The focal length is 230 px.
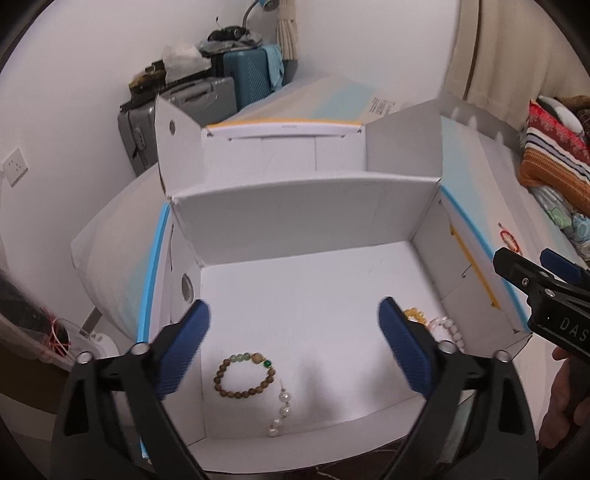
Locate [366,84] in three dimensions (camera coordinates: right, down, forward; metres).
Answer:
(0.404, -0.870, 0.979)

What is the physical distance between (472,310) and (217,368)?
31.2 cm

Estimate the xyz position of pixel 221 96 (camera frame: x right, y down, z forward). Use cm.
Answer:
(-28.3, -57.9, 73.0)

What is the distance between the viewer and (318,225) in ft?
0.910

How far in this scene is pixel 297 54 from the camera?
2.995 ft

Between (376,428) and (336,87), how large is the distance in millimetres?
1263

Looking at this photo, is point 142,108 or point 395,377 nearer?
point 395,377

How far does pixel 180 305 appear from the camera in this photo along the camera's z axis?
20.4 centimetres

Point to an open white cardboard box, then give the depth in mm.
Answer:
(306, 225), 274 mm

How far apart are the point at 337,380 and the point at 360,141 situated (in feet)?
1.482

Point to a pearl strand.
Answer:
(282,412)

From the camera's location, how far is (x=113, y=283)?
0.932ft

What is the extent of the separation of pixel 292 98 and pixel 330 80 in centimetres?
40.5

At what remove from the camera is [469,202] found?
44.1 cm

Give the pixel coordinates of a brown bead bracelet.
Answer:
(245, 375)

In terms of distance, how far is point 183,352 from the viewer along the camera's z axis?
0.075 metres

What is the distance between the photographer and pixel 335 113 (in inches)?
29.76

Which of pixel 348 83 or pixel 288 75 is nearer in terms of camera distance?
pixel 348 83

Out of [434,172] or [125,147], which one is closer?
[434,172]

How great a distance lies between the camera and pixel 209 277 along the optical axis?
0.940 feet
